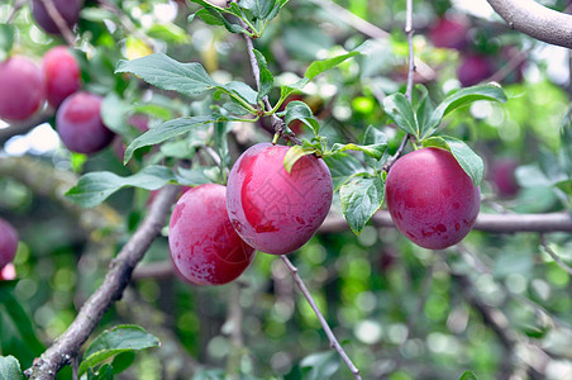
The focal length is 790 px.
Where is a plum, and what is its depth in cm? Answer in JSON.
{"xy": [277, 198], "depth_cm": 29.0}
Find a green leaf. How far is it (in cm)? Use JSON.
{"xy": [115, 183], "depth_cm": 36.0}
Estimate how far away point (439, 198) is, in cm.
30.7
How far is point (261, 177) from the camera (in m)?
0.291
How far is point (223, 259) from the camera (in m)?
0.329
